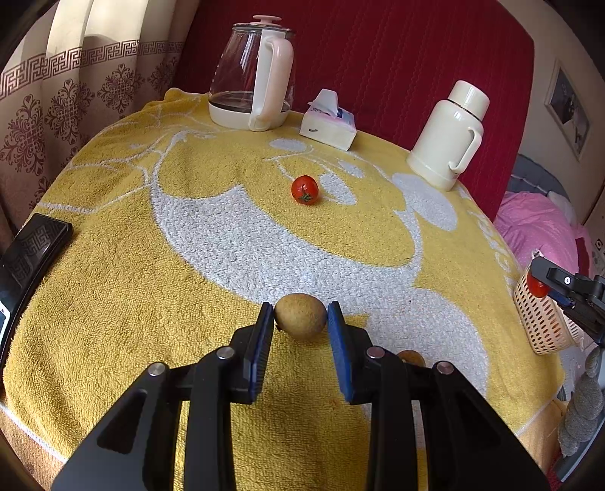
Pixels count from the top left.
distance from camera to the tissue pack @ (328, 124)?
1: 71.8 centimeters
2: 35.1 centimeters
2: 35.1 centimeters
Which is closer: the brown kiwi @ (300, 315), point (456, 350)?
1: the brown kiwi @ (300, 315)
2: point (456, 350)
1: the brown kiwi @ (300, 315)
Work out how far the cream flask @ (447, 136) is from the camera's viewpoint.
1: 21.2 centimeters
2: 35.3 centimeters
2: 35.3 centimeters
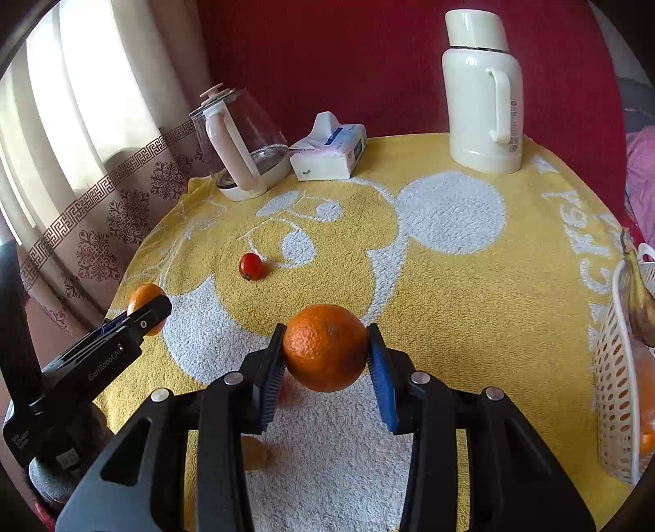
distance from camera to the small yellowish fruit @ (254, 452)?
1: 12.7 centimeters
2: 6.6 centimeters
1: 12.7 centimeters
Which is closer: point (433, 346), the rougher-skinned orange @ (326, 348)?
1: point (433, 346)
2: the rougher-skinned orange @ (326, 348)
2: the rougher-skinned orange @ (326, 348)
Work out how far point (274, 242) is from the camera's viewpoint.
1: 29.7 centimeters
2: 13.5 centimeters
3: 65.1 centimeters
1: 29.7 centimeters
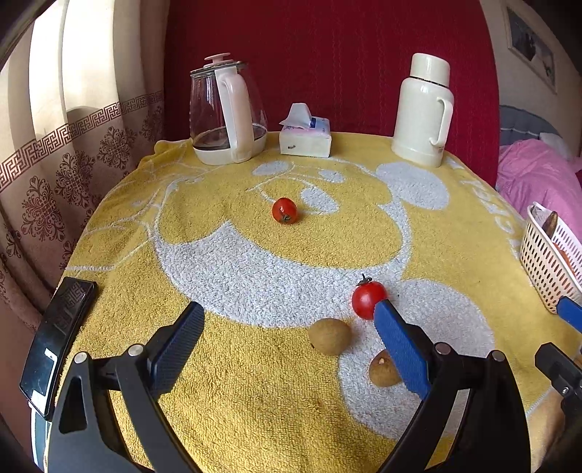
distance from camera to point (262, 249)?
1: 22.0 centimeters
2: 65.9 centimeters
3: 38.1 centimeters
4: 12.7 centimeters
1: 22.0 centimeters
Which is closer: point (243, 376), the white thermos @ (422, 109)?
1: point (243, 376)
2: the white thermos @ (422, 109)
1: point (243, 376)
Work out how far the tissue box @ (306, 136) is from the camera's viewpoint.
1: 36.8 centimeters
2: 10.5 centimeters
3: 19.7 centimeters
1: 36.8 centimeters
